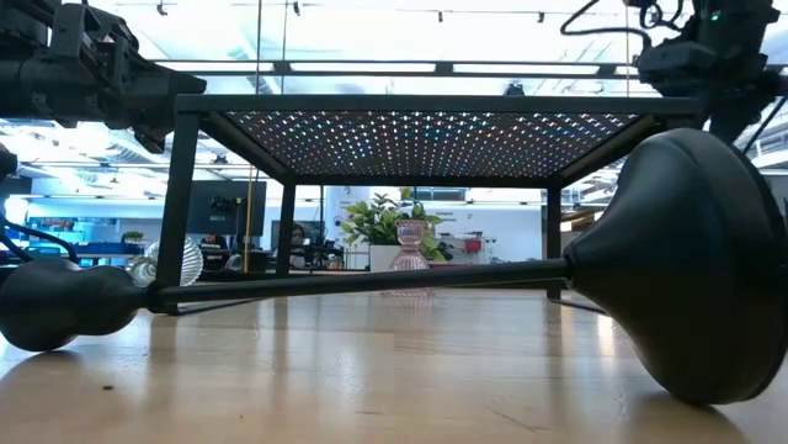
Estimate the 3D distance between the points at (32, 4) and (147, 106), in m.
0.126
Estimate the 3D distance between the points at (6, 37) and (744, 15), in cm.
70.0
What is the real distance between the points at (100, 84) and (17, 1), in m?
0.143
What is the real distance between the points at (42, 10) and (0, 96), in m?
0.101
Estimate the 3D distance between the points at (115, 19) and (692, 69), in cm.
55.0
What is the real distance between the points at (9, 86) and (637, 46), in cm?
63.9
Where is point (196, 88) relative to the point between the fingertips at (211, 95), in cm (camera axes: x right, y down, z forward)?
-0.3, 0.1, -2.6
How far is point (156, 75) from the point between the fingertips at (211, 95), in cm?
5.2
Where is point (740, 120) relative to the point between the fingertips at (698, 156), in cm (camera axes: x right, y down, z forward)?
3.9, -3.7, -0.8
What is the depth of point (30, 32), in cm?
38.3
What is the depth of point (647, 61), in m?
0.397
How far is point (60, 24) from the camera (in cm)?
31.7
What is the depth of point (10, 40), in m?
0.378
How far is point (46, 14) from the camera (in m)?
0.402
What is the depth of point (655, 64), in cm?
38.9
